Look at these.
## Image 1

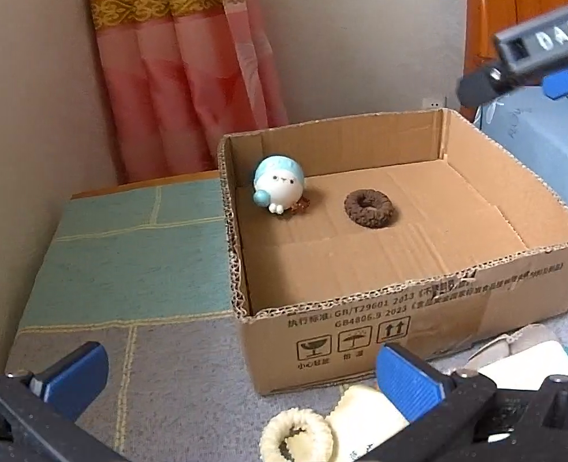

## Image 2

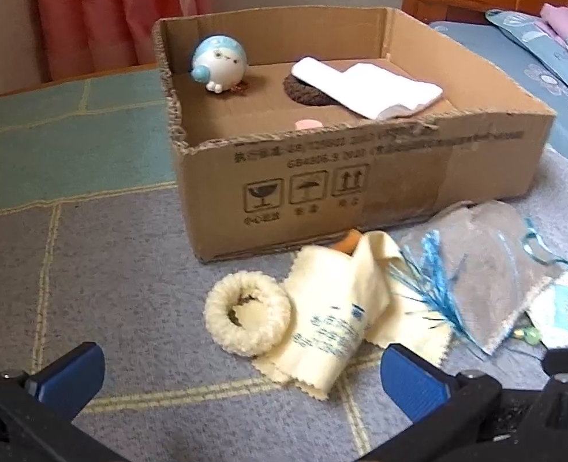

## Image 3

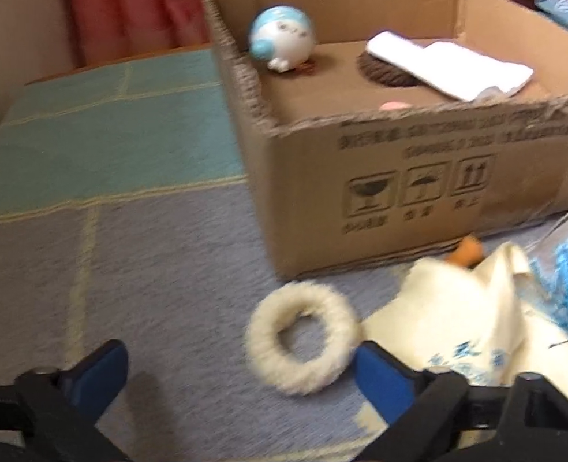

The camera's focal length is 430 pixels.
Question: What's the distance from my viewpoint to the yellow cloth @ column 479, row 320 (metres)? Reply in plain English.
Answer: The yellow cloth @ column 479, row 320 sits 0.137m from the camera.

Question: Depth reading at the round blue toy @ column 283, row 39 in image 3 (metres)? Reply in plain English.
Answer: The round blue toy @ column 283, row 39 in image 3 has a depth from the camera of 0.280m.

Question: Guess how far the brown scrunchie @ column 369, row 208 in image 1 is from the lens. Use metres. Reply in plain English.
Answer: The picture puts the brown scrunchie @ column 369, row 208 in image 1 at a depth of 0.396m.

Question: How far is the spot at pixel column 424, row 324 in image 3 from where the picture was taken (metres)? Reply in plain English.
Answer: The spot at pixel column 424, row 324 in image 3 appears at a camera distance of 0.158m.

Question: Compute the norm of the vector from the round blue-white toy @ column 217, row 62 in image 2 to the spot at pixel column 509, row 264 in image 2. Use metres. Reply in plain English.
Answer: The estimated distance from the spot at pixel column 509, row 264 in image 2 to the round blue-white toy @ column 217, row 62 in image 2 is 0.264m.

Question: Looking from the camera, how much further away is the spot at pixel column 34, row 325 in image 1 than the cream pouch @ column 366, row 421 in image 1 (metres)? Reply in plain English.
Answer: The additional distance from the camera to the spot at pixel column 34, row 325 in image 1, beyond the cream pouch @ column 366, row 421 in image 1, is 0.092m.

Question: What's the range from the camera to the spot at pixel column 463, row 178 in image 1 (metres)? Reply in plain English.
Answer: The distance from the camera to the spot at pixel column 463, row 178 in image 1 is 0.429m.

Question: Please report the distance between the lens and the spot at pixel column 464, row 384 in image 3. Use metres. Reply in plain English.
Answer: The spot at pixel column 464, row 384 in image 3 appears at a camera distance of 0.094m.

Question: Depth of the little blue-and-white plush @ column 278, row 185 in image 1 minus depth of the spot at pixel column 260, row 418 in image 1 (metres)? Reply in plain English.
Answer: From the viewpoint, the little blue-and-white plush @ column 278, row 185 in image 1 is farther than the spot at pixel column 260, row 418 in image 1 by approximately 0.126m.

